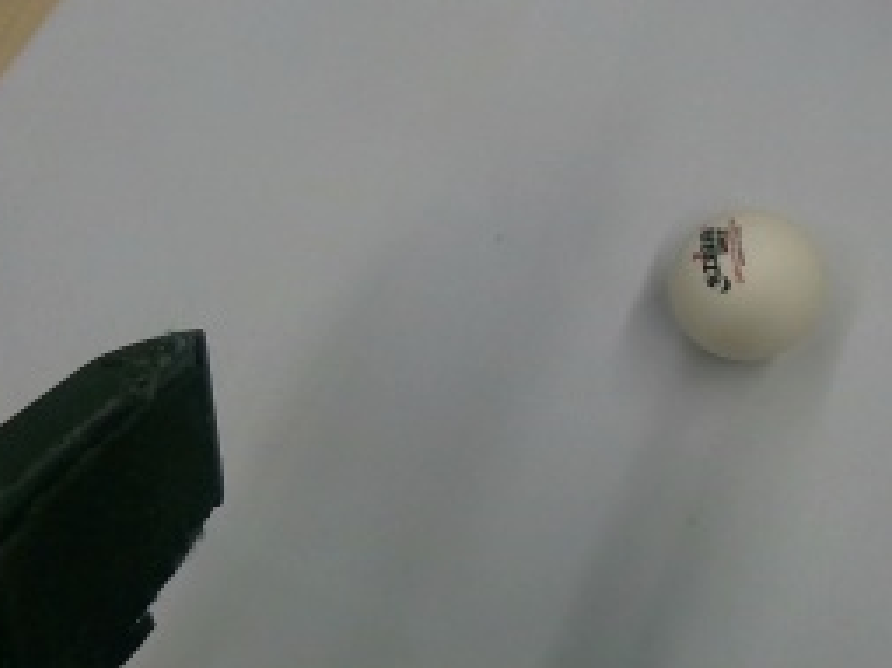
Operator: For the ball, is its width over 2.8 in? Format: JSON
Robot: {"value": false}
